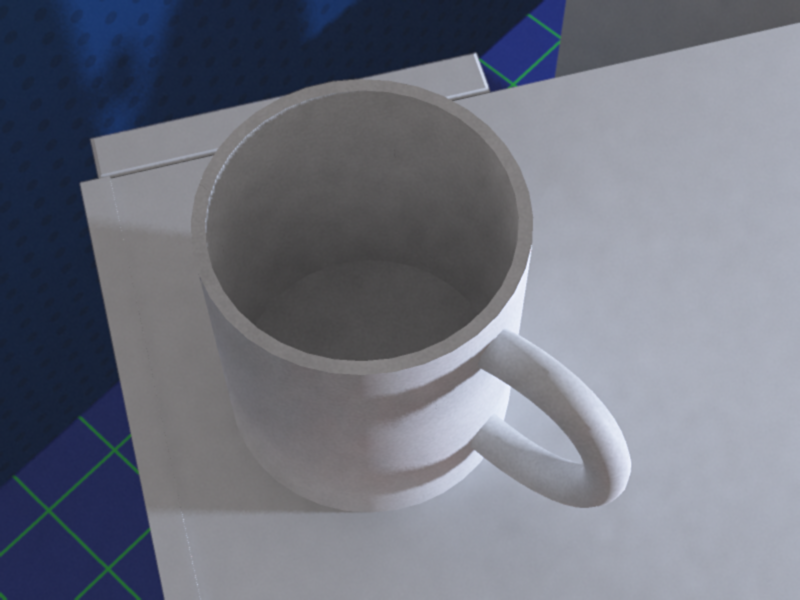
Give me the range from the camera to the mug located at x=379, y=274. Answer in centimeters. Tell me briefly.
Looks like 39.3 centimetres.
Give me the range from the camera to the spot at x=602, y=316. Answer in centimeters. Tell me briefly.
Looks like 39.2 centimetres.
Give me the range from the camera to the spot at x=687, y=382. Answer in centimeters. Tell me briefly.
Looks like 38.3 centimetres.
Give me the range from the camera to the spot at x=697, y=71. Answer in centimeters. Tell me briefly.
Looks like 42.8 centimetres.
Give me the range from the camera to the spot at x=739, y=22. Answer in centimeters. Tell me briefly.
Looks like 49.3 centimetres.
